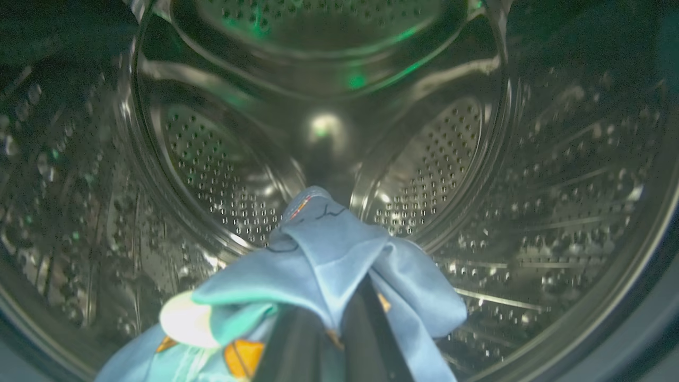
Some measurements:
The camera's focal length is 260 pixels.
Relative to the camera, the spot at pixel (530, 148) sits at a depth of 0.31 m.
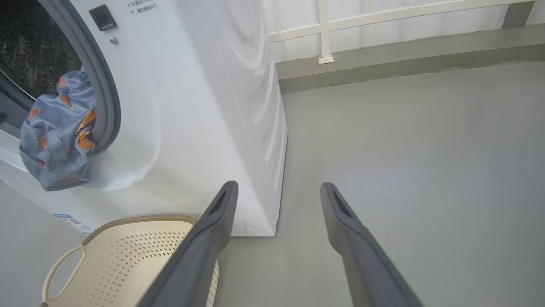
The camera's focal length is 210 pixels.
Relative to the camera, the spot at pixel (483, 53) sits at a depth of 0.68 m.
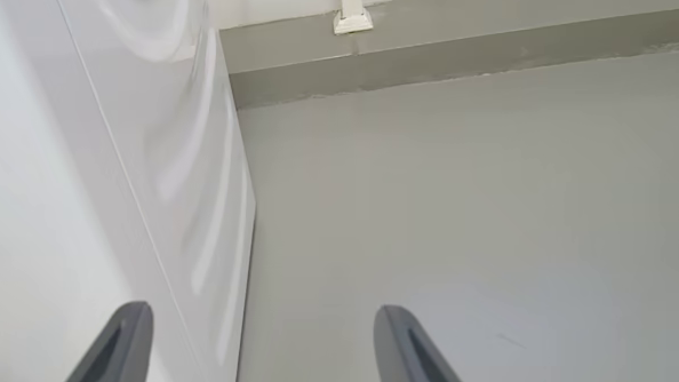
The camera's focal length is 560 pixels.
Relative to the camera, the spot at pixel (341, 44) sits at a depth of 0.89 m.
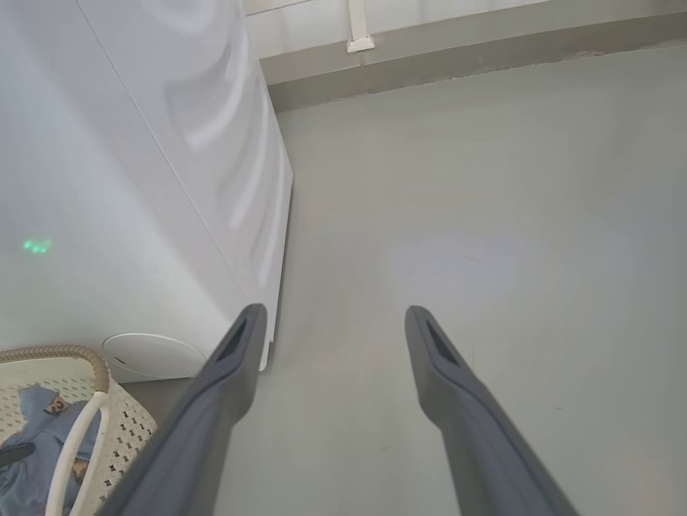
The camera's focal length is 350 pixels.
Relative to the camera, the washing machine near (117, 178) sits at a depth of 0.19 m.
